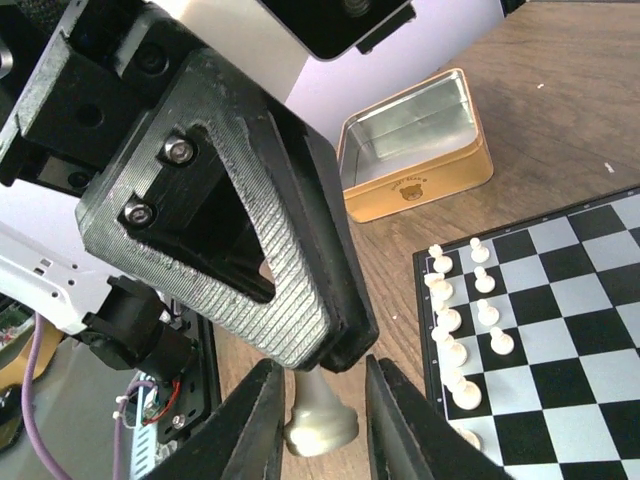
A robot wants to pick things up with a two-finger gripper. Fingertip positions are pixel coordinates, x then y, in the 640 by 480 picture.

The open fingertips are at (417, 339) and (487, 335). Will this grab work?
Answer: Yes

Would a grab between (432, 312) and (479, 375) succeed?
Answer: No

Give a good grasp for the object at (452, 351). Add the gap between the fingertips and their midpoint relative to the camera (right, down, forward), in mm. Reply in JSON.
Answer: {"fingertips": [[410, 342], [492, 328]], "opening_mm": 68, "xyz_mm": [108, 79, 320]}

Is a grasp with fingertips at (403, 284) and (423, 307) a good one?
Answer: No

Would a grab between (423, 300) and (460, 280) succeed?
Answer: Yes

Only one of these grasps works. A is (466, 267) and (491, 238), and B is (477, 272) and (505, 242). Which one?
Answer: A

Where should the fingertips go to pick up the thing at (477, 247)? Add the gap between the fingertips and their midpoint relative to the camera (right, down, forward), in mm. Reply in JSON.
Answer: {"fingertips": [[466, 259], [490, 244]], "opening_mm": 25, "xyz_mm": [148, 11, 360]}

